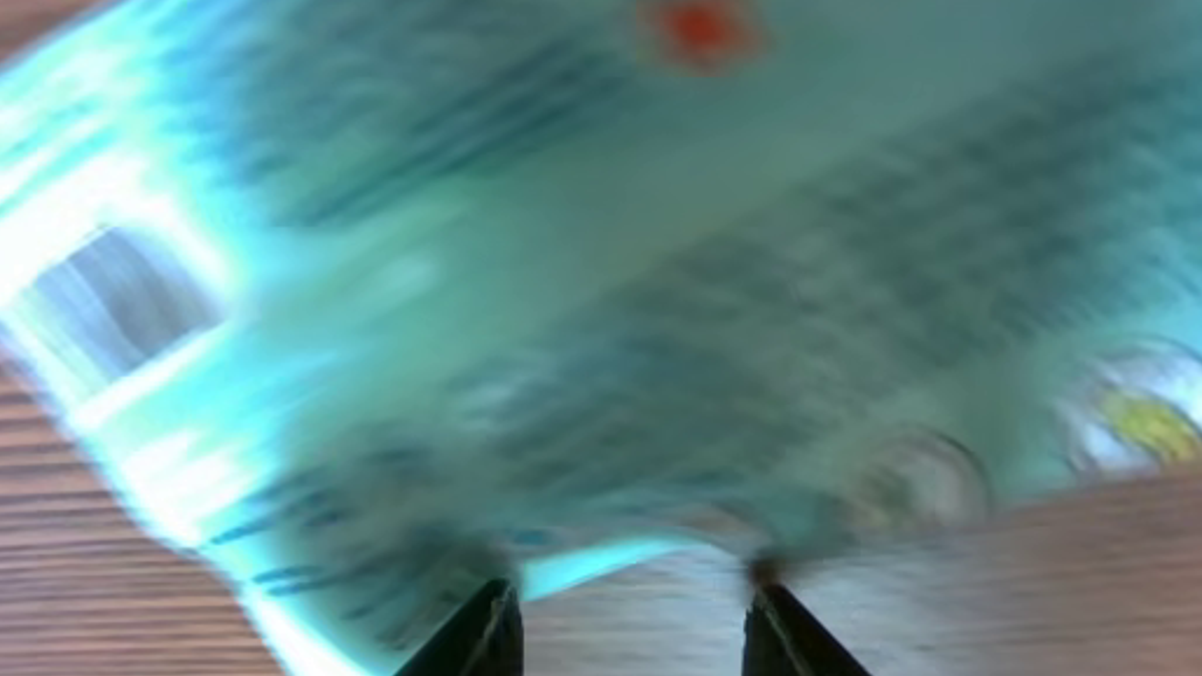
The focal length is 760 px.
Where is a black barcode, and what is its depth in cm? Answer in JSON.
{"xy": [118, 302], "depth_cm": 8.6}
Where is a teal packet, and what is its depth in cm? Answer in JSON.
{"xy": [534, 253], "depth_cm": 8.0}
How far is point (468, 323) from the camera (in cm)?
8.4
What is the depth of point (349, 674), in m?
0.107
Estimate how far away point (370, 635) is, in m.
0.103
